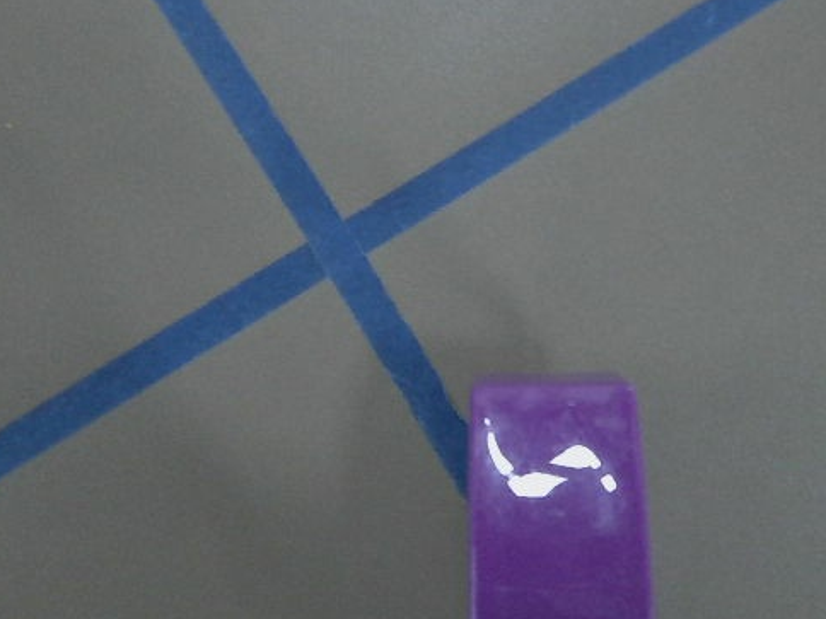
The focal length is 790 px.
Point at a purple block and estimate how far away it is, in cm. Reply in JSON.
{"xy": [558, 517], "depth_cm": 14.3}
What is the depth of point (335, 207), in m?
0.192
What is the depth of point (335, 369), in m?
0.188
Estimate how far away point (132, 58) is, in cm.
19.5
